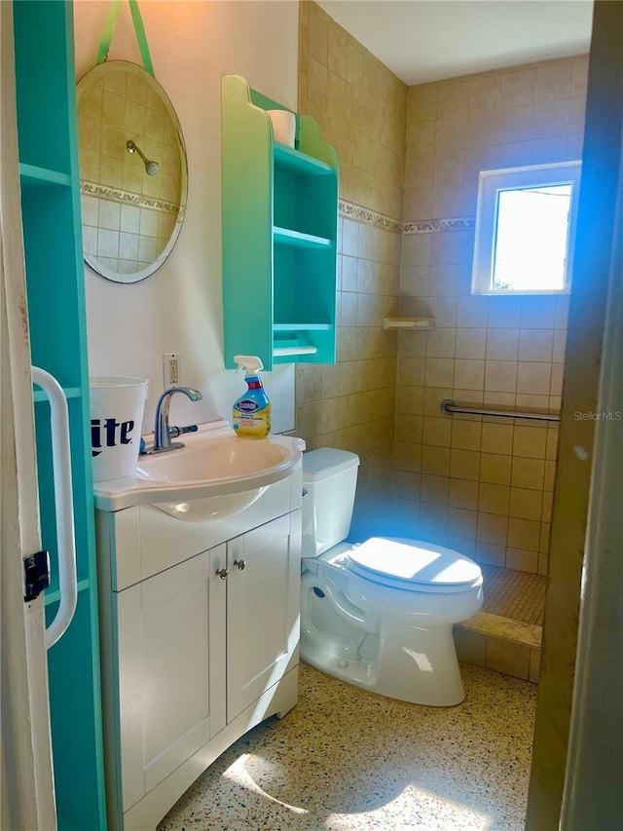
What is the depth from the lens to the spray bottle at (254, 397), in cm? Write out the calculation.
Opposite edges: (251, 356), (251, 438)
Actual size across the line of sight ≈ 25.5 cm
Apparent size = 438 − 356 = 82 px
Focal length ≈ 590 px
Depth = focal length × actual size / apparent size = 590 × 25.5 / 82 = 183.5 cm
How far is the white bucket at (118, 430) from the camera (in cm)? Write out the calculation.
Opposite edges: (115, 377), (115, 480)
Actual size across the line of sight ≈ 22.5 cm
Apparent size = 480 − 377 = 103 px
Depth = focal length × actual size / apparent size = 590 × 22.5 / 103 = 128.9 cm
